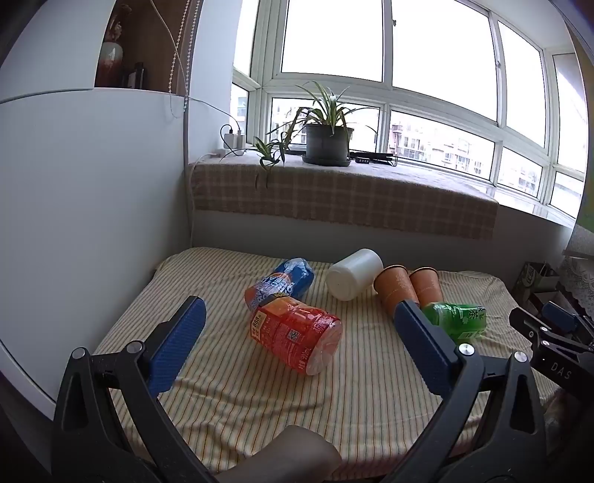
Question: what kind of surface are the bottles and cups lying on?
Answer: They're lying on a striped cloth.

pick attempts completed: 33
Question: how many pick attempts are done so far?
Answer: 33 pick attempts are done.

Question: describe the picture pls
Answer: Several bottles and cups lie on a striped cloth between dark gripper arms, with a potted plant on a ledge by large windows behind them.

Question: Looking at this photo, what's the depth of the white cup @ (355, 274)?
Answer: Roughly 37 cm

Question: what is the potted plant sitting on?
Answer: the cloth-covered window ledge

